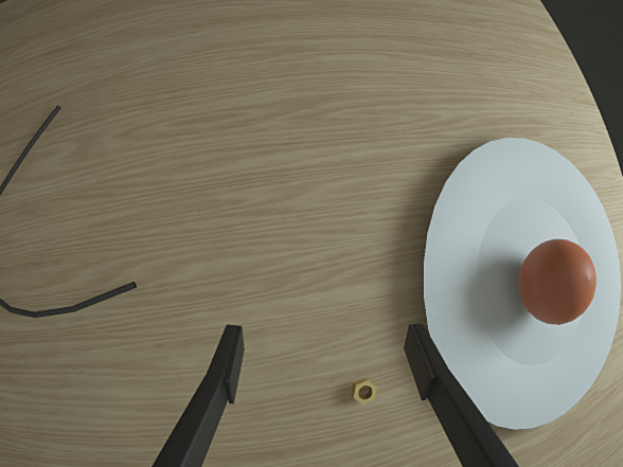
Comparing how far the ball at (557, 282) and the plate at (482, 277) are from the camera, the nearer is the ball.
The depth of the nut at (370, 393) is 9.1 inches.
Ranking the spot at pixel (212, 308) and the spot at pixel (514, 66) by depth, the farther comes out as the spot at pixel (514, 66).
